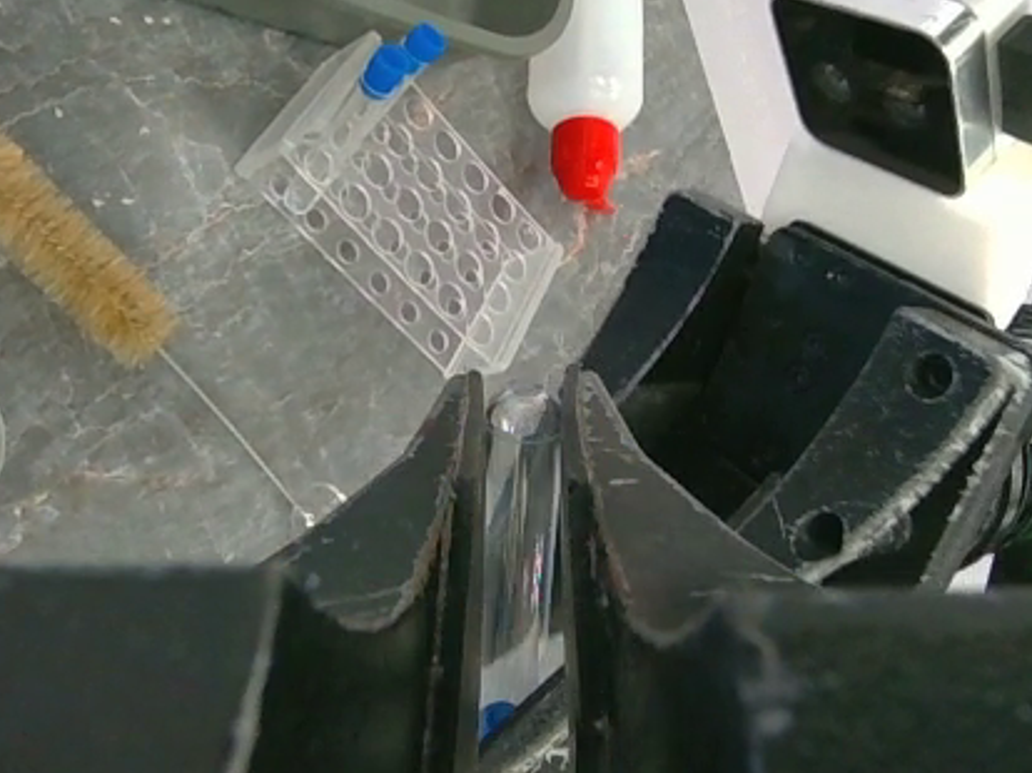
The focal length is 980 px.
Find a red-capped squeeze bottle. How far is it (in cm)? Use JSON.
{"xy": [592, 51], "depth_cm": 48.8}
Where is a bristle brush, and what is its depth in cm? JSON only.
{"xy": [43, 230], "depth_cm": 30.1}
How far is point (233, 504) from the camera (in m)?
0.34
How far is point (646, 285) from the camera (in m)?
0.20
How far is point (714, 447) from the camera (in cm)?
20.9
